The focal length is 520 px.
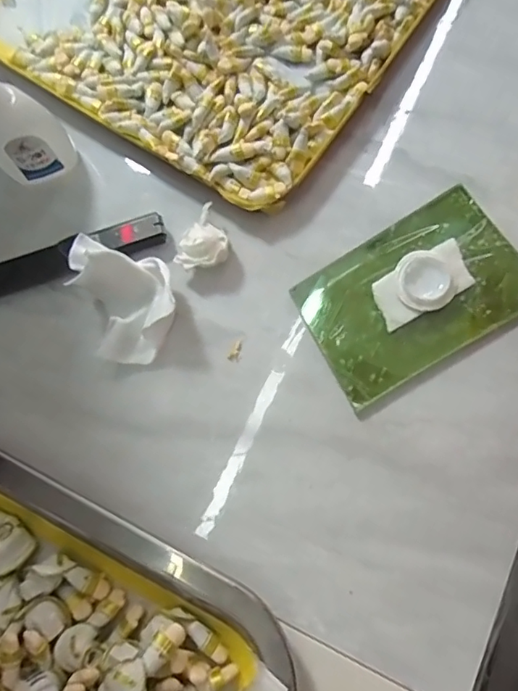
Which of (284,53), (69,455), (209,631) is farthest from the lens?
(284,53)

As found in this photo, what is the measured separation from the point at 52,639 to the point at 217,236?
17.8cm

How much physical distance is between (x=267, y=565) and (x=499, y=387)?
4.95 inches

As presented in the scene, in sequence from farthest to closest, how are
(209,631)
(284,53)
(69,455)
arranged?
(284,53) > (69,455) > (209,631)

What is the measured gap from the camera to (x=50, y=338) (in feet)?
0.860

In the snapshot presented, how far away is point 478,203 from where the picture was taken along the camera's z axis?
246mm

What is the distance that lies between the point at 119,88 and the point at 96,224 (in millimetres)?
73

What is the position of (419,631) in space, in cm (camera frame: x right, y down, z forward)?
(6.4, 11.2, 21.0)

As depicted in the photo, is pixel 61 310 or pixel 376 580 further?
pixel 61 310

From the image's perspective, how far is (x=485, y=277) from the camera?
23.4 centimetres

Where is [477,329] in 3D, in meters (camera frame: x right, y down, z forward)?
(0.099, -0.008, 0.230)

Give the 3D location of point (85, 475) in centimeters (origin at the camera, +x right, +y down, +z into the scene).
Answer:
(-7.5, 5.6, 24.0)

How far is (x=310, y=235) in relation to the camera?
25.6 centimetres

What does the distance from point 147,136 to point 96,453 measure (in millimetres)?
157

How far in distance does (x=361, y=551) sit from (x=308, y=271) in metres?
0.126

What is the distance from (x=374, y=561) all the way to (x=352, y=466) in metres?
0.038

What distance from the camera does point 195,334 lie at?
0.826 feet

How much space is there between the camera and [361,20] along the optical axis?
26.2 cm

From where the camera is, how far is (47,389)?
25.6 cm

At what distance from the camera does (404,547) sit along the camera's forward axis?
0.217 m

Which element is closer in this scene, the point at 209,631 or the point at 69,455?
the point at 209,631

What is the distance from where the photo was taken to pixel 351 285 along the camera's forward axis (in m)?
0.242

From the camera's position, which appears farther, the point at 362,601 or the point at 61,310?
the point at 61,310
